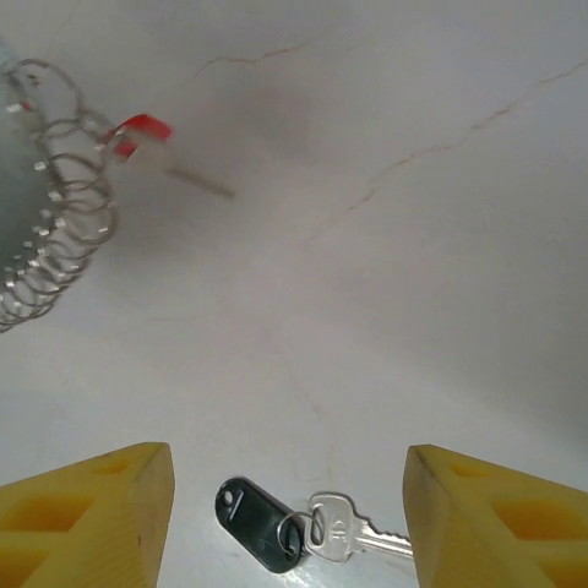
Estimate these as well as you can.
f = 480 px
Prompt: Is the silver key at column 354, row 532 farther from the camera than the red tag, or is it the other way around?
Response: the red tag

Prompt: How much jaw opening does the black-headed key at column 254, row 524 require?
Response: 1.0 in

Prompt: Tell me how far into the scene the keys sits, measured from the camera.
Response: 7.6 in

Prompt: What is the longest dimension of the black-headed key at column 254, row 524?
Response: 1.9 in

Prompt: How much distance separates the camera from the black-headed key at column 254, row 524?
Response: 8.0 in

